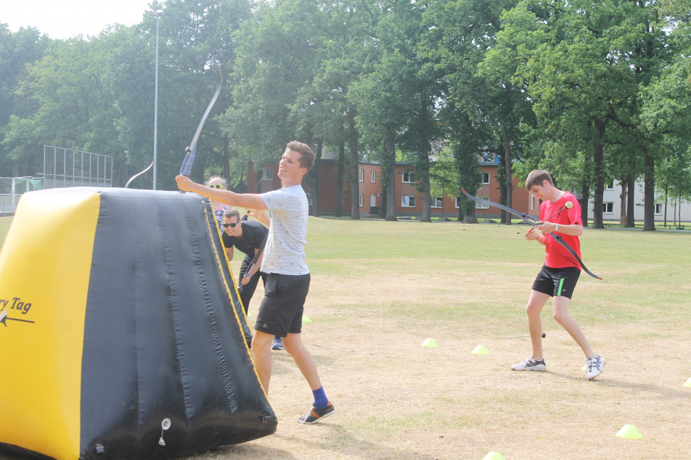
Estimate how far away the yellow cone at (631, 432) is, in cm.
450.8
